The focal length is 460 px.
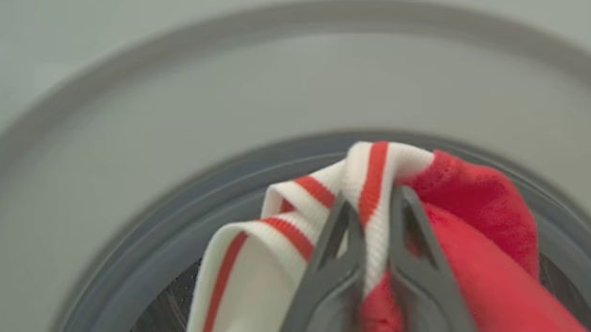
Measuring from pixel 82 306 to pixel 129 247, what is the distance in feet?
0.12

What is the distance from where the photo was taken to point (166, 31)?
0.698ft

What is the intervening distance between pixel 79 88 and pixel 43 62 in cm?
1.8

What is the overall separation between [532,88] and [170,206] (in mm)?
184

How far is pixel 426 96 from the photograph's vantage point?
21.6 cm

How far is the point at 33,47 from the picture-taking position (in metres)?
0.22

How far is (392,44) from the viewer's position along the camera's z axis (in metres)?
0.21

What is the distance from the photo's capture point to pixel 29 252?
0.23 metres

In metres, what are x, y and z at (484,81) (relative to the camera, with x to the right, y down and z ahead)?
(0.092, -0.041, 0.213)

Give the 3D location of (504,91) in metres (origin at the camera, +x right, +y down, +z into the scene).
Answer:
(0.103, -0.037, 0.214)

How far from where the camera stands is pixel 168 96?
0.22 meters

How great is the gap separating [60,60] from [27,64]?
0.046ft

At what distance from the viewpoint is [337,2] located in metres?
0.21

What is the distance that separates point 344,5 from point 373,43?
2.2 cm

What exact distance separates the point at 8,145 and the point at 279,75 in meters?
0.12

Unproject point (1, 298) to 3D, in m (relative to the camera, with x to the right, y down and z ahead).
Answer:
(-0.135, 0.061, 0.237)

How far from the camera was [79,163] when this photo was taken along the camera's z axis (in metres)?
0.23

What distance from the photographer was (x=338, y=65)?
0.702 feet
